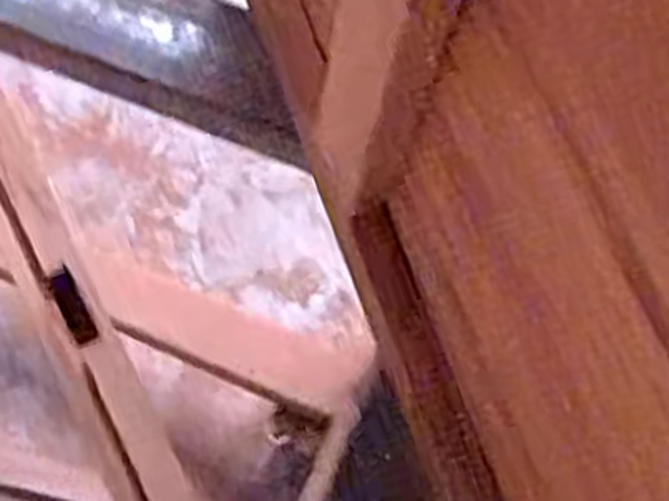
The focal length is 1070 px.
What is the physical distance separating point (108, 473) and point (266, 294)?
0.257m

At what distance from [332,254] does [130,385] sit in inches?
10.82

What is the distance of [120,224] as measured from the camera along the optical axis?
1.199 metres

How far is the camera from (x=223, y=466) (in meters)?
1.165

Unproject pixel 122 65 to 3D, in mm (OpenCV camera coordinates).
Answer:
(-101, -88, 499)

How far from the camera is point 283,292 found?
1186 mm

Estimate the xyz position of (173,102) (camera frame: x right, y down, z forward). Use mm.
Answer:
(-77, -71, 504)

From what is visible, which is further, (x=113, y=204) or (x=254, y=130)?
(x=113, y=204)

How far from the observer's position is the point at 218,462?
1169mm

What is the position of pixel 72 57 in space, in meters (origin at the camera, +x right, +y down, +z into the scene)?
(-0.125, -0.092, 0.497)

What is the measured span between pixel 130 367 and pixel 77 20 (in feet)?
2.536

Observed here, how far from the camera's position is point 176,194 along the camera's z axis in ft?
4.023

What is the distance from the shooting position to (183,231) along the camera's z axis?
3.961ft

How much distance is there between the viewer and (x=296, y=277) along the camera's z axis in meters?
1.197

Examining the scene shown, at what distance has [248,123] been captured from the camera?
0.499m

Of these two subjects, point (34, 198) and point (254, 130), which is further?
point (34, 198)

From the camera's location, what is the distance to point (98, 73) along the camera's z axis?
49.8cm

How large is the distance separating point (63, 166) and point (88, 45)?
0.742m

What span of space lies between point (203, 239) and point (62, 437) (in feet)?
0.888

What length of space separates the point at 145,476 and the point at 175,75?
743 millimetres

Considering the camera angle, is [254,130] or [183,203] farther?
[183,203]
